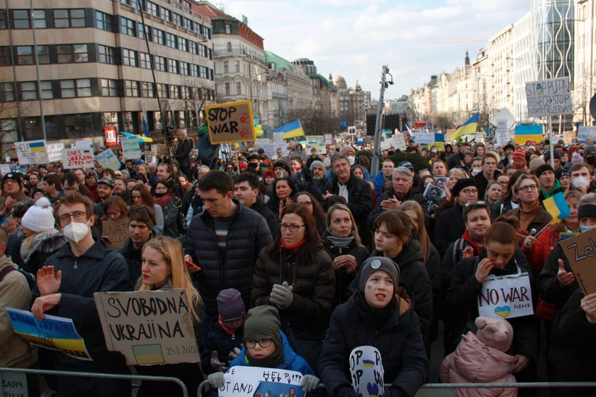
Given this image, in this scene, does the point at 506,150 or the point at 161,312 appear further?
the point at 506,150

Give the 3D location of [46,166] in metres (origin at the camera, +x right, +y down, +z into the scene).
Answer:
(-10.94, -1.37, 20.87)

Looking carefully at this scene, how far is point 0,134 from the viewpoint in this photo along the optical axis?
33.8m

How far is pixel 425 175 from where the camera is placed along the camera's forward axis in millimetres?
8143

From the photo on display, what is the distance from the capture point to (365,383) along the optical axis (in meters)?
3.02

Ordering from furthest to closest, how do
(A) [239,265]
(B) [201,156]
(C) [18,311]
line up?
(B) [201,156]
(A) [239,265]
(C) [18,311]

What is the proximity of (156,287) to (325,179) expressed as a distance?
5657 millimetres

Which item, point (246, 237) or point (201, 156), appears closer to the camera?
point (246, 237)

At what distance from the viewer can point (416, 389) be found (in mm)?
2998

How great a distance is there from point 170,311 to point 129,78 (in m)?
48.7

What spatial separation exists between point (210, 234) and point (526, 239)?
300 centimetres

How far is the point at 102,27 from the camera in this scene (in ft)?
146

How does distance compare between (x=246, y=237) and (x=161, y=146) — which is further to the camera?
(x=161, y=146)

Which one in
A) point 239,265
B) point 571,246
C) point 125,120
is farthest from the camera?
point 125,120

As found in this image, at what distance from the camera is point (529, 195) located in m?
5.17

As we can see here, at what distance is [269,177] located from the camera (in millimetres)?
9442

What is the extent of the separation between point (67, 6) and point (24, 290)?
4584 centimetres

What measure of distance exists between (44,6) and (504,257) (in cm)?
4775

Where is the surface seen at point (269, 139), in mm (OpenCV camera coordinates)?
(-1611, -3290, 27104)

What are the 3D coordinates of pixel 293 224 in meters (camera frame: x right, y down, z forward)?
(-0.04, 0.21, 4.02)

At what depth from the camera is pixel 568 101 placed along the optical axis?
10042 mm

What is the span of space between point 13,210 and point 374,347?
5165 millimetres

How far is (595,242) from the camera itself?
9.93 feet
